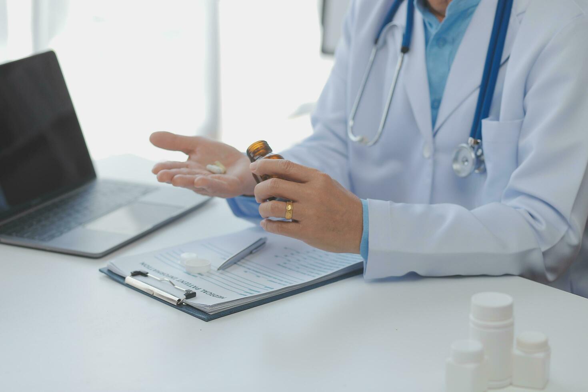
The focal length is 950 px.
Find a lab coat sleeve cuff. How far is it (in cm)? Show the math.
Position in the image: (378, 238)
Endpoints: (375, 277), (380, 200)
Span in pixels = sqrt((380 - 375)^2 + (277 - 200)^2) = 77 px
Actual span ≈ 9.7 cm
Depth = focal length * actual span / span in pixels = 950 * 9.7 / 77 = 119.7 cm
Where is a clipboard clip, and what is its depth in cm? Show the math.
Position in the image: (156, 290)
Endpoints: (126, 277), (194, 297)
Span in pixels = sqrt((194 - 126)^2 + (297 - 277)^2) = 71 px
Actual span ≈ 8.5 cm
Depth = focal length * actual span / span in pixels = 950 * 8.5 / 71 = 113.7 cm
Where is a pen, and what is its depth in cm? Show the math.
Position in the image: (244, 253)
Endpoints: (217, 269), (267, 239)
Span in pixels = sqrt((267 - 217)^2 + (269 - 239)^2) = 58 px
Actual span ≈ 7.8 cm
Depth = focal length * actual span / span in pixels = 950 * 7.8 / 58 = 127.8 cm
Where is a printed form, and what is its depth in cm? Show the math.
Position in the image: (243, 273)
Endpoints: (113, 271), (361, 263)
Span in pixels = sqrt((361 - 113)^2 + (271 - 263)^2) = 248 px
Actual span ≈ 31.9 cm
Depth = focal length * actual span / span in pixels = 950 * 31.9 / 248 = 122.2 cm
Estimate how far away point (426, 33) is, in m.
1.47
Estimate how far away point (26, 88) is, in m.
1.47
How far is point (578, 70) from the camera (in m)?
1.22
